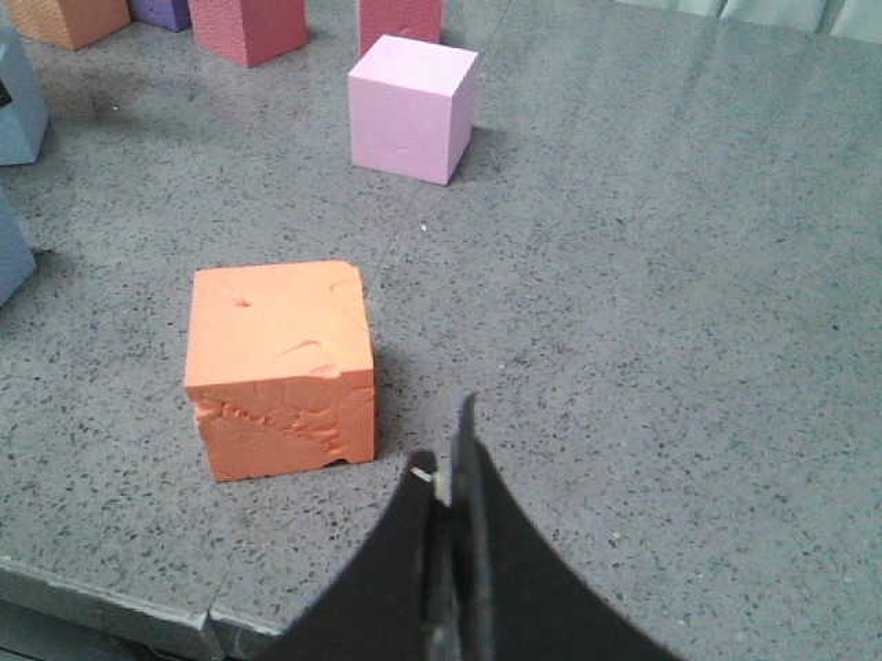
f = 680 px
open gripper how much for the orange cube?
Answer:
approximately 6.3 centimetres
